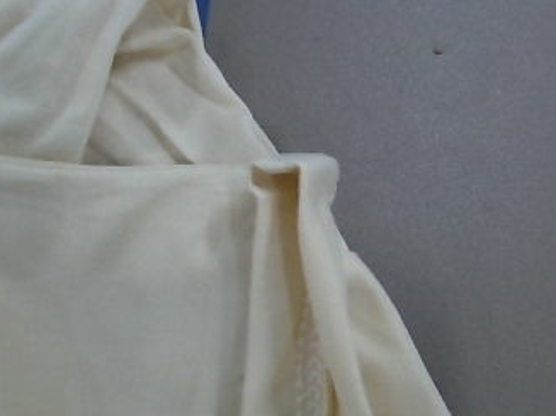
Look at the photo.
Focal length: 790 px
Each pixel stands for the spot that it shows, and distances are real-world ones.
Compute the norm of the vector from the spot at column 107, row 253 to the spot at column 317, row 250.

About 5.2 cm.

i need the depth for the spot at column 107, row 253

About 19.9 cm.

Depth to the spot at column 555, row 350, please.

About 21.2 cm.

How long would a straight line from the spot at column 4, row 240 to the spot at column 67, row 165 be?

About 2.4 cm.

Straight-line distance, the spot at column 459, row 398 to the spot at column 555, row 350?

About 3.1 cm.

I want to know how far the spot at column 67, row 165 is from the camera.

About 20.3 cm.

